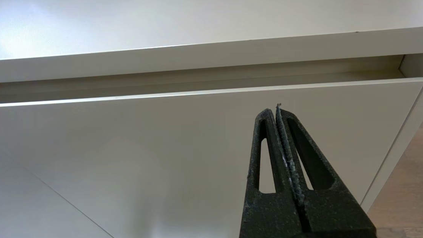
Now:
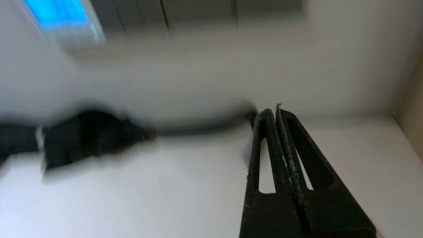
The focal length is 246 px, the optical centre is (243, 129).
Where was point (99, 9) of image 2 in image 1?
out of view
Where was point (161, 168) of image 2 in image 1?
out of view
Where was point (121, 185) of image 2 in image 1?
out of view
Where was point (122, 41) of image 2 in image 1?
out of view
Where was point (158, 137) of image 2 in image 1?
out of view
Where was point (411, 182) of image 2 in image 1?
out of view
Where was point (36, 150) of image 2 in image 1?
out of view
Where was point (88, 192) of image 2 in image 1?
out of view
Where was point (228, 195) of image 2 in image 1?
out of view
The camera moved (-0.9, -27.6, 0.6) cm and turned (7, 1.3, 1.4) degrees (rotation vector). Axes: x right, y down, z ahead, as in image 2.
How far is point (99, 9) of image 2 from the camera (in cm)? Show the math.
Match in image 1: out of view, so can't triangulate
Estimated depth ~ 28.8 cm
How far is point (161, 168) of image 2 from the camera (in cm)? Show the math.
Match in image 1: out of view, so can't triangulate
Estimated depth ~ 37.9 cm
